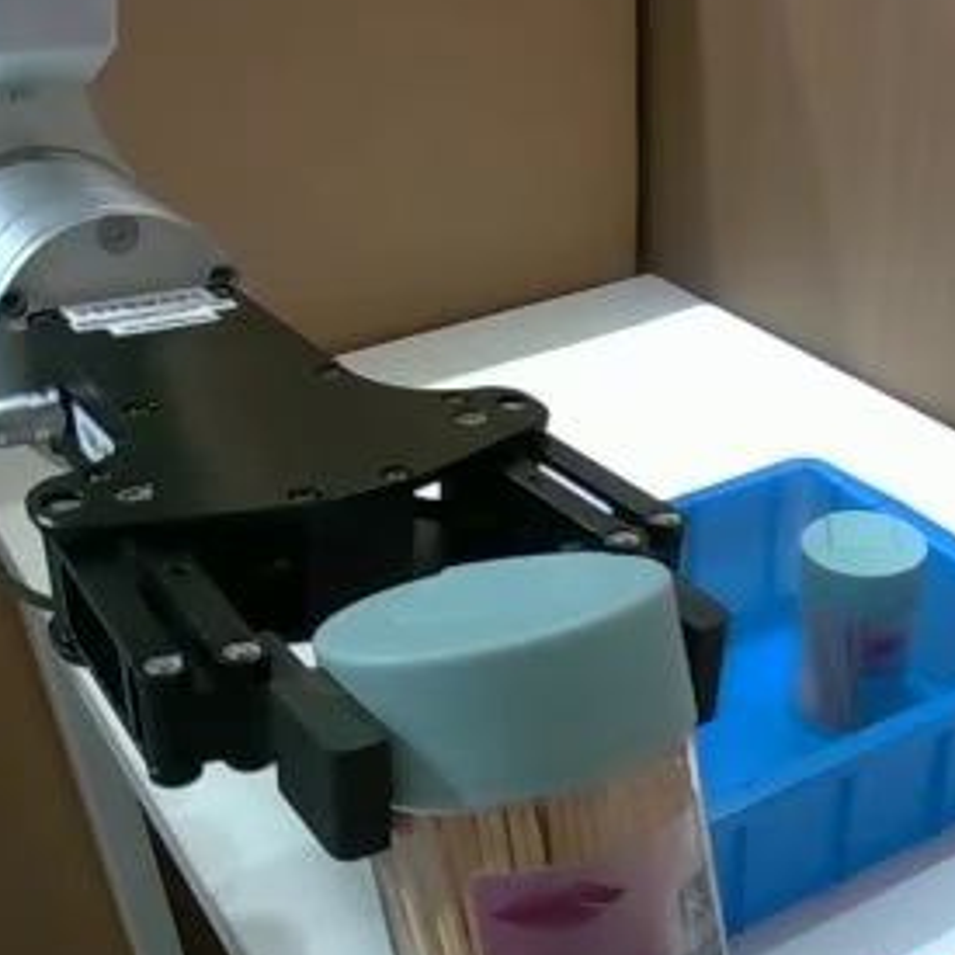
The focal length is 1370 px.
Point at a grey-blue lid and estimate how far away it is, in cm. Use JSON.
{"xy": [522, 675], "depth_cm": 16.7}
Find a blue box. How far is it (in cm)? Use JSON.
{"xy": [807, 803], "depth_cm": 46.8}
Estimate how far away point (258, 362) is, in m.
0.250
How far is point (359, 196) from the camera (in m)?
0.837
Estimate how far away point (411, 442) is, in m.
0.228
